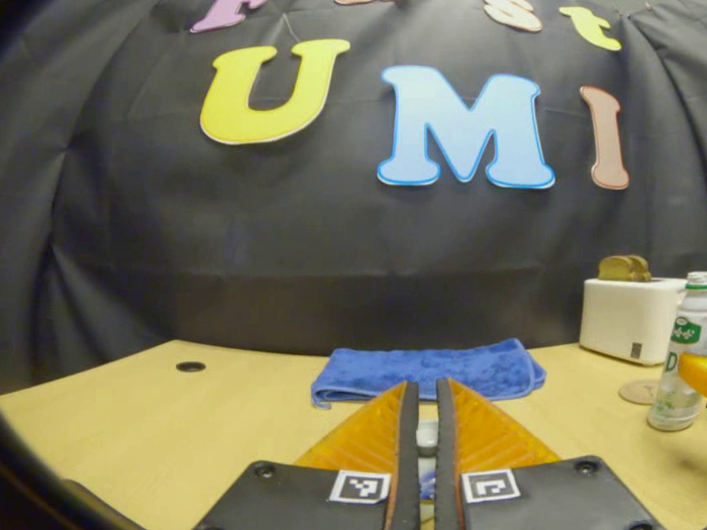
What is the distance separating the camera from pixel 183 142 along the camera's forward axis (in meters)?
0.635

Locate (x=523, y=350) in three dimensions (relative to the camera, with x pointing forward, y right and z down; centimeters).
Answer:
(49.1, 28.9, 17.9)

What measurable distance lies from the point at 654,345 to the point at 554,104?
2.126ft

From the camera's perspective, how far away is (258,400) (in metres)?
0.439

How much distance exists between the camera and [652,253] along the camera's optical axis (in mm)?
543

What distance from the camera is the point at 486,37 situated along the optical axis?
22.90 inches

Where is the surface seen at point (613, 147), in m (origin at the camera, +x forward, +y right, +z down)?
(0.554, 0.630, -0.328)

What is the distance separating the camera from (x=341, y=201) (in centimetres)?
60.8

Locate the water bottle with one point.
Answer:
(683, 342)

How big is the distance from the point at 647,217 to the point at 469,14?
0.799 m

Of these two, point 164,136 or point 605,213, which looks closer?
point 605,213

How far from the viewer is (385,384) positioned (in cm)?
43.9

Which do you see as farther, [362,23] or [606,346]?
[362,23]

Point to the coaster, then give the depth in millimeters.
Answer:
(637, 392), 291 millimeters

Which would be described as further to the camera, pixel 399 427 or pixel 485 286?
pixel 485 286

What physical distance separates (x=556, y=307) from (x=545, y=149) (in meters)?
0.398

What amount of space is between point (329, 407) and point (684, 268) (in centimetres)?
91.5

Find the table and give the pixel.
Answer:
[177,427]

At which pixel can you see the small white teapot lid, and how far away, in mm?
[427,436], 84 mm

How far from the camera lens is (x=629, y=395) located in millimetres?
291

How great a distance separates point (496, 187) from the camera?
581mm
